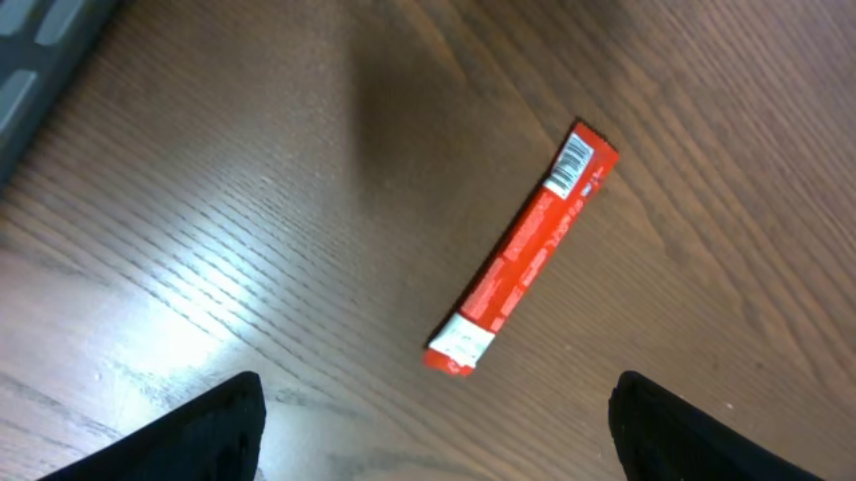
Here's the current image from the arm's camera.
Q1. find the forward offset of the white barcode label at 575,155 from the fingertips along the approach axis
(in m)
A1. About 0.159 m.

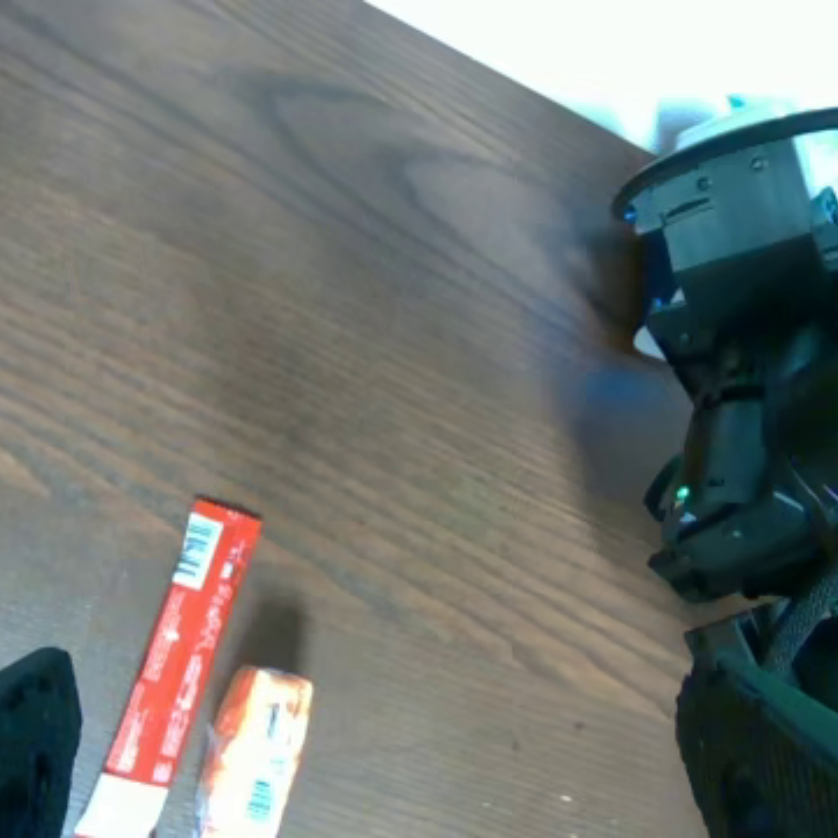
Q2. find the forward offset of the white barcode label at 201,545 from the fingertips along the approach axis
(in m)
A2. About 0.218 m.

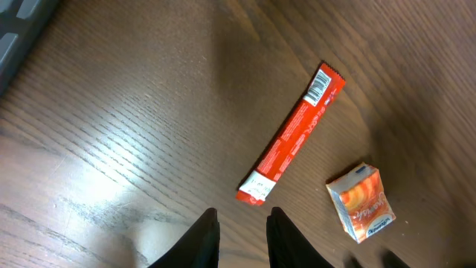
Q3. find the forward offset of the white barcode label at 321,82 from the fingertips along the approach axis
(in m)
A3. About 0.157 m.

